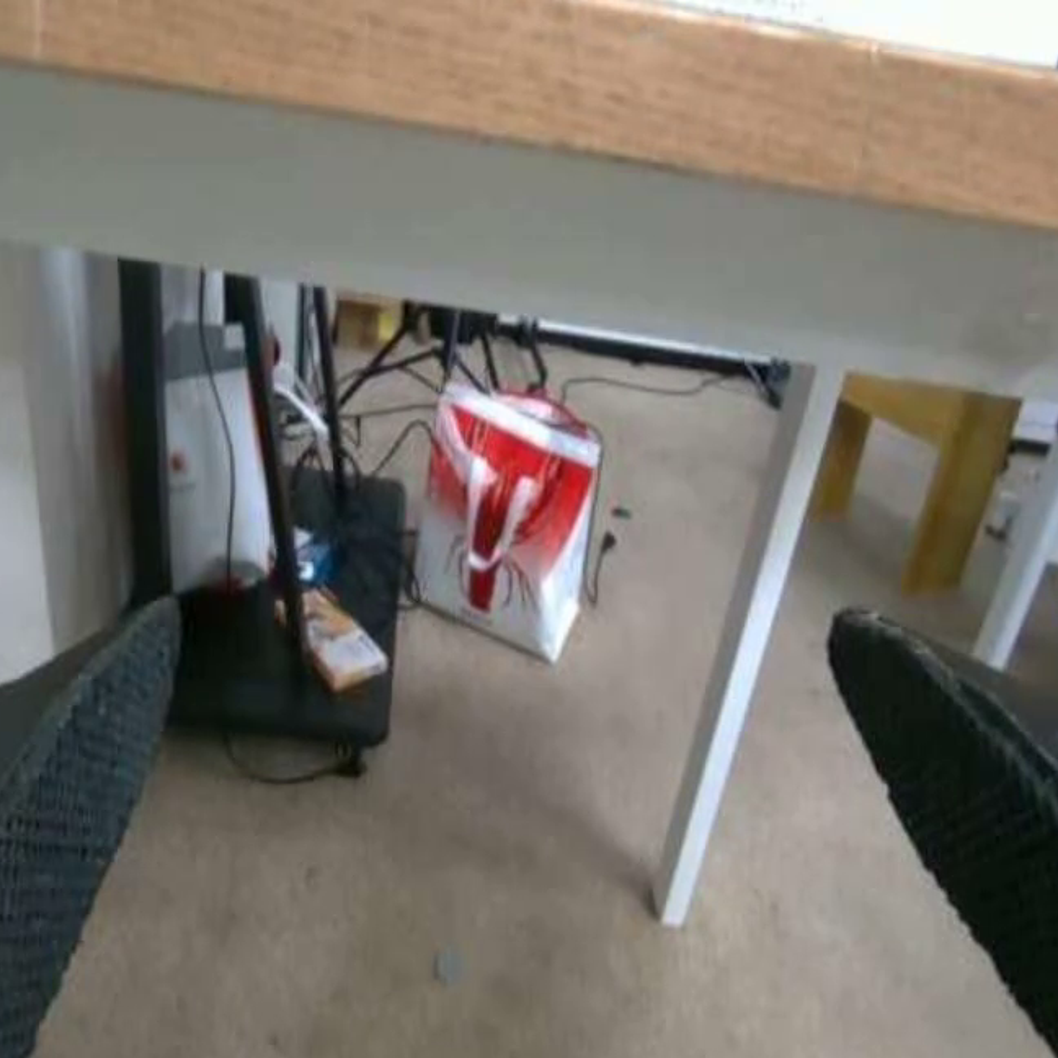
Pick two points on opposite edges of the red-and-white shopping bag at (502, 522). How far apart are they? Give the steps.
Physical size ≈ 28.7 cm
Edge pixels: (424, 511), (587, 534)
Apparent size = √((587 - 424)² + (534 - 511)²) = 165 px
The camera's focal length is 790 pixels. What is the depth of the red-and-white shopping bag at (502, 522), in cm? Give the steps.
Distance = focal length × physical size / apparent size = 790 × 28.7 / 165 = 137.4 cm
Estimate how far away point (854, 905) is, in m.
1.063
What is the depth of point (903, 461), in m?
2.487
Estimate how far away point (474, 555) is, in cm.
136.6
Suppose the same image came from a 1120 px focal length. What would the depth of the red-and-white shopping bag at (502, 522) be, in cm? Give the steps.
Distance = focal length × physical size / apparent size = 1120 × 28.7 / 165 = 194.8 cm
